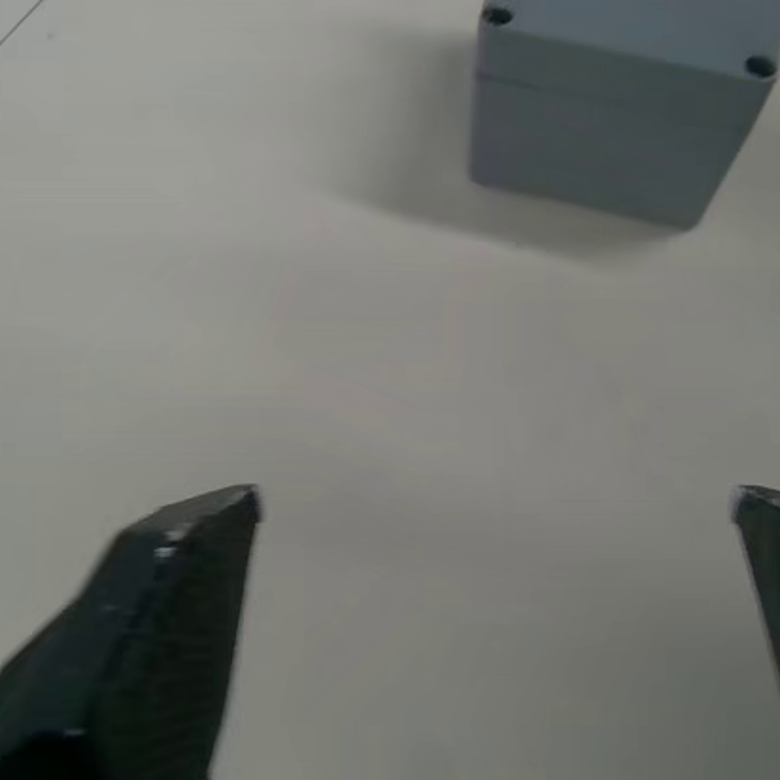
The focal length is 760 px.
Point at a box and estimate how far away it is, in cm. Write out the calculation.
Location: (616, 104)
Endpoints: (473, 114), (758, 114)
Span in the image = 758 − 473 = 285 px
Physical span ≈ 7.7 cm
Depth = focal length × physical span ÷ span in the image = 760 × 7.7 ÷ 285 = 20.5 cm
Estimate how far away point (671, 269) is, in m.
0.223
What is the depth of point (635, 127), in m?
0.208
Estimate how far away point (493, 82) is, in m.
0.206
